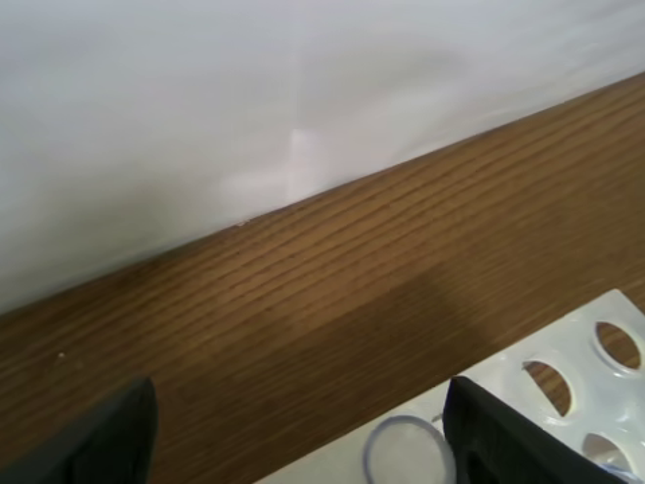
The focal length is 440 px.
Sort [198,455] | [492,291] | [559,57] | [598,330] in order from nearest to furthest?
[598,330] → [198,455] → [492,291] → [559,57]

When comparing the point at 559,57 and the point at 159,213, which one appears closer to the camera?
the point at 159,213

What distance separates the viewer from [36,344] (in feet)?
0.71

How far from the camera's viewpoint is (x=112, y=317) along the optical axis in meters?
0.23

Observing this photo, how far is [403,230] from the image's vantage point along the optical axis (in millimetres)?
274

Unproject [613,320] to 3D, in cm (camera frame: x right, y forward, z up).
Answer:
(9.4, 14.5, -2.5)

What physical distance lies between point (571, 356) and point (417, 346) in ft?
0.33

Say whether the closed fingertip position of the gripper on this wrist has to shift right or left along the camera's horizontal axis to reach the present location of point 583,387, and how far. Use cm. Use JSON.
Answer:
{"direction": "right", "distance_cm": 8.2}

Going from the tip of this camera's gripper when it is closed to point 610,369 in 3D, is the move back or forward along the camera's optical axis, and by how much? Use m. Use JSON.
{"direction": "forward", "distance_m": 0.039}

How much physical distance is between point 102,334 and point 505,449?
211 millimetres

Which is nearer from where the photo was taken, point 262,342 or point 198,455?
point 198,455

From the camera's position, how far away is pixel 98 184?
7.75 inches

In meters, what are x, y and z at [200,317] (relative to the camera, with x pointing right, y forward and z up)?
(-0.066, 0.231, -0.041)

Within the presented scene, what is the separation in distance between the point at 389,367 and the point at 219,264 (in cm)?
11.0

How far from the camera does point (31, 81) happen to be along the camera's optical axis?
15.0 centimetres

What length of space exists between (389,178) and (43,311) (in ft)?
0.73

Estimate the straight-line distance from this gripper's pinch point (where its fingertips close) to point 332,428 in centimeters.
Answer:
12.0

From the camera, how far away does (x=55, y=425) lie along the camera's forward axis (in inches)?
7.72

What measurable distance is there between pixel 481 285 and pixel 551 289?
0.04m

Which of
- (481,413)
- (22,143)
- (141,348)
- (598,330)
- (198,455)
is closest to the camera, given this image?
(481,413)

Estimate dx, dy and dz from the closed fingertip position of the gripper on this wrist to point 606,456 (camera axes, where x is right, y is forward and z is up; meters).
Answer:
(0.084, 0.028, -0.023)

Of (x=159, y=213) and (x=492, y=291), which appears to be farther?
(x=492, y=291)

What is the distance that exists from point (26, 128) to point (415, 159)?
0.23 metres

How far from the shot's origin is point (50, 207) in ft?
0.63

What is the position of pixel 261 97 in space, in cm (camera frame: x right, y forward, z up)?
(-2.9, 20.6, 6.9)

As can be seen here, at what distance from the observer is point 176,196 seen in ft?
0.74

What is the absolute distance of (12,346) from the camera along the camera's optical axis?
0.21 m
